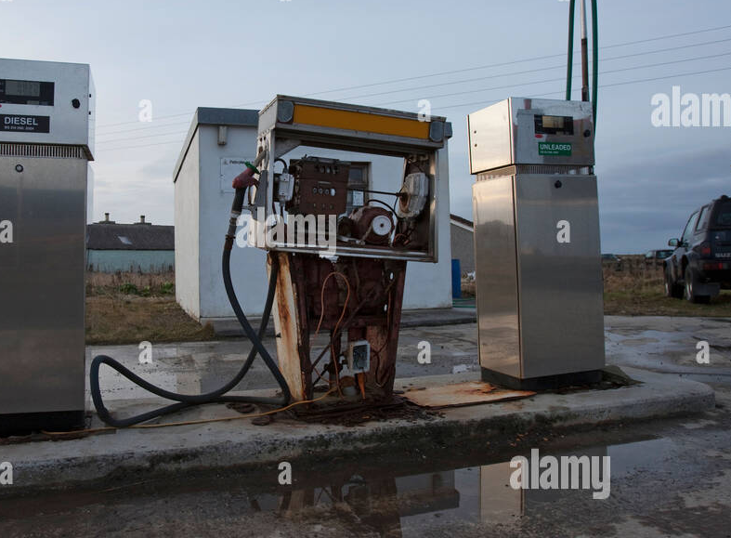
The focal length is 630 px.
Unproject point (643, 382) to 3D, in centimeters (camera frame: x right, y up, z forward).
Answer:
(219, -91, 533)

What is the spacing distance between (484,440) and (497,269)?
1436mm

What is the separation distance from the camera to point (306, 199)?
398cm

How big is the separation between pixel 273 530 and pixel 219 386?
3.31 m

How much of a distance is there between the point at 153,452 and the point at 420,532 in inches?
60.1

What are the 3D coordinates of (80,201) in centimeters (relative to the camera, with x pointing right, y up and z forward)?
(-167, 40, 350)

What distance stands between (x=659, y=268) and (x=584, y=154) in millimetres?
32385

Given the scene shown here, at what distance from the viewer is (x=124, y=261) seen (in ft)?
170

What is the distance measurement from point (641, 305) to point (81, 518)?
13555 millimetres

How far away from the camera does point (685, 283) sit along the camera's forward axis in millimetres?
14825

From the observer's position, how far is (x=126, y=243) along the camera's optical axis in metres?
53.2

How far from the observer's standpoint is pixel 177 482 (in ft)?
10.9

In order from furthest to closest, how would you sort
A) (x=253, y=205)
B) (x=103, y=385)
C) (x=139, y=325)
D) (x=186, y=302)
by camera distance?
(x=186, y=302)
(x=139, y=325)
(x=103, y=385)
(x=253, y=205)

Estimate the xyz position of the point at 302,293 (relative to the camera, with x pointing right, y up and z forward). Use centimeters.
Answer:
(-41, -15, 398)

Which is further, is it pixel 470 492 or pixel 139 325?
pixel 139 325

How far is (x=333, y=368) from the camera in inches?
166

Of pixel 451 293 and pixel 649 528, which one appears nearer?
pixel 649 528

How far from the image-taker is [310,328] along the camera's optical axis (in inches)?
160

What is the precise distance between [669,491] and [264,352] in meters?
2.33

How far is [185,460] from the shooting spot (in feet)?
11.2

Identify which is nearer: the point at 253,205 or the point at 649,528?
the point at 649,528

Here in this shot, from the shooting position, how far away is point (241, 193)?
3.99 meters

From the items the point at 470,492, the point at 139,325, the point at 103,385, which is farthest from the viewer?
the point at 139,325
